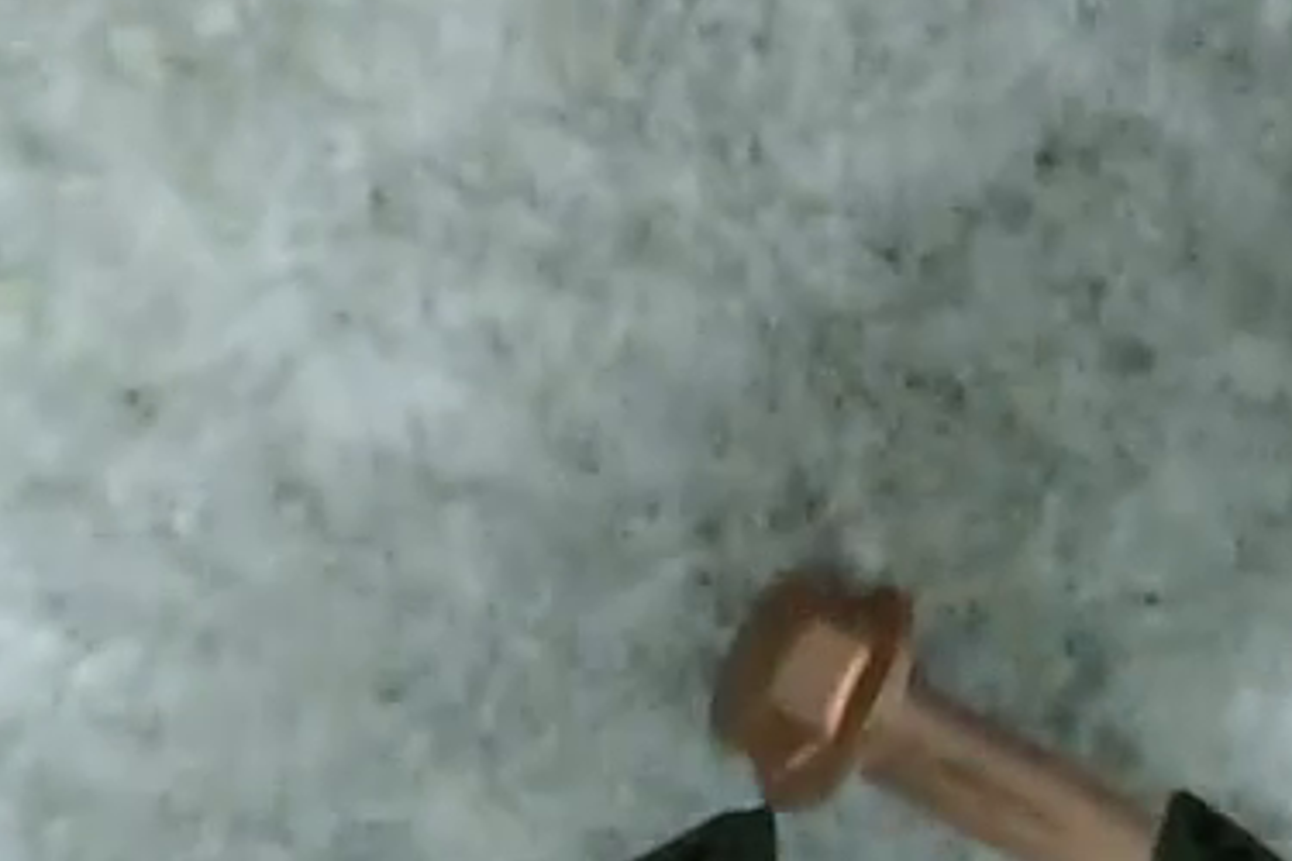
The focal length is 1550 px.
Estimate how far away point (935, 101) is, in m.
0.13
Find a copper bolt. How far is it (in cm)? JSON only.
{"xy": [818, 687], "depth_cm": 12.9}
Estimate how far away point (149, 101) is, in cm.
12.2
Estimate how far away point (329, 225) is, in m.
0.13
